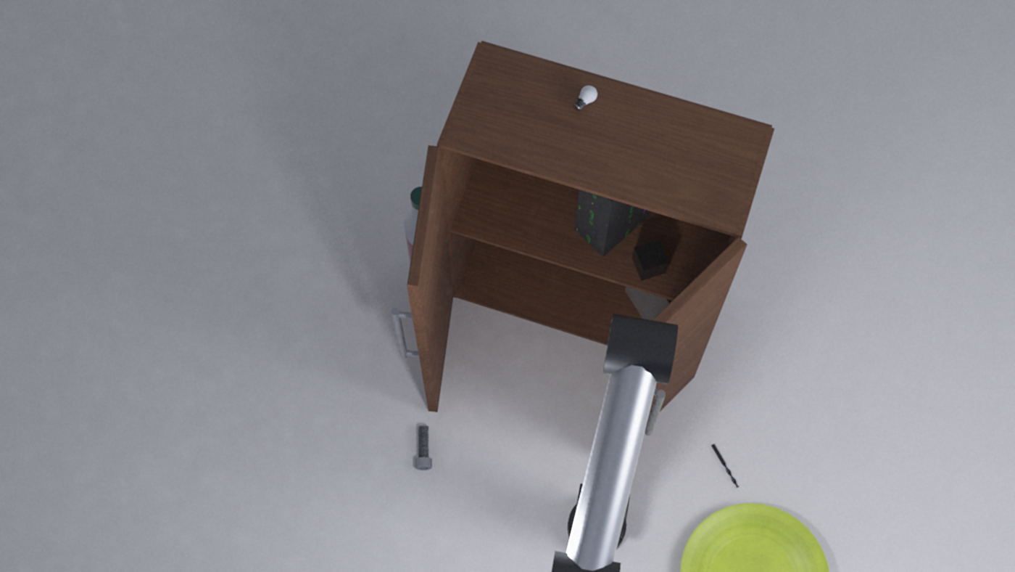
the bulb at (585, 97) camera range: 5.5 feet.
the bolt at (423, 449) distance from lens: 6.6 feet.
farthest of the spot at (568, 554) and the spot at (454, 131): The spot at (454, 131).
depth reading for the cube at (649, 260): 6.0 feet.
